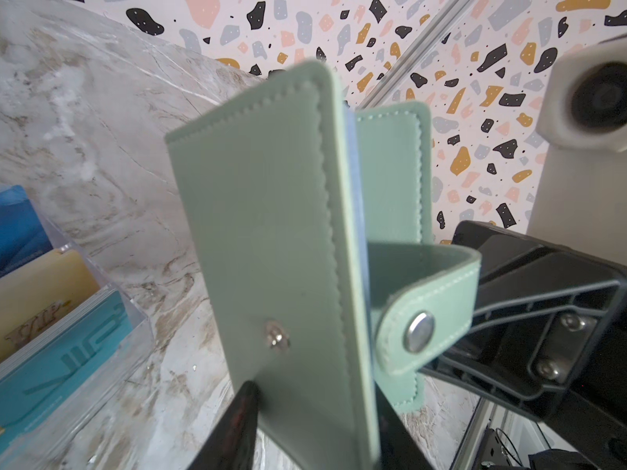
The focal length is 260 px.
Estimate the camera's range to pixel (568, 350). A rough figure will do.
Its depth is about 104 millimetres.
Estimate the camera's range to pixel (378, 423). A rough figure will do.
Its depth is about 69 millimetres.
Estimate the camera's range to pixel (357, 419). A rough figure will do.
Its depth is about 62 millimetres.
